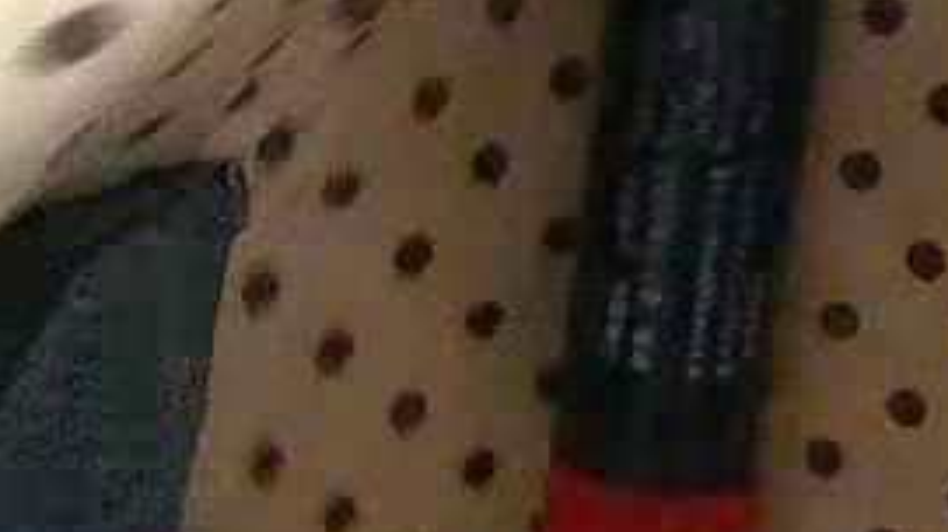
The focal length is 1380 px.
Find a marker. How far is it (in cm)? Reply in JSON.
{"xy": [683, 288], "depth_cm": 12.8}
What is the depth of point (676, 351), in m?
0.129
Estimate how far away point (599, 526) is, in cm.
13.2
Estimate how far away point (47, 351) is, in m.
0.070
